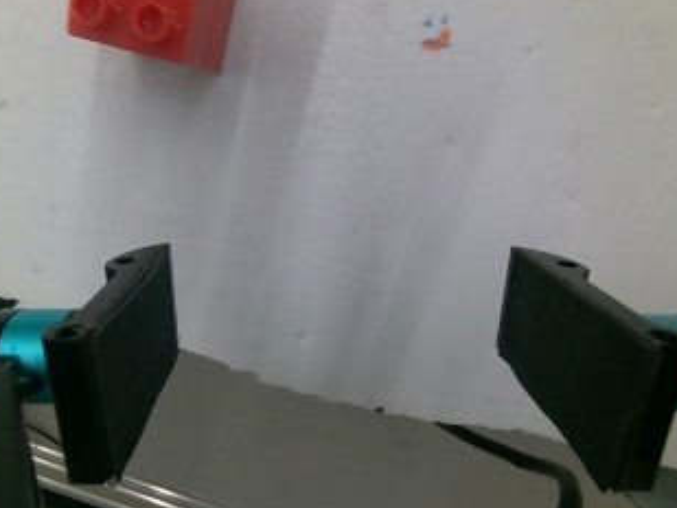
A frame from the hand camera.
pixel (x=509, y=117) distance from viewpoint = 15.9 centimetres
brick pixel = (x=154, y=25)
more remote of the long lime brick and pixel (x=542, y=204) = Can't see any long lime brick
pixel (x=163, y=108) camera distance = 15.9 centimetres
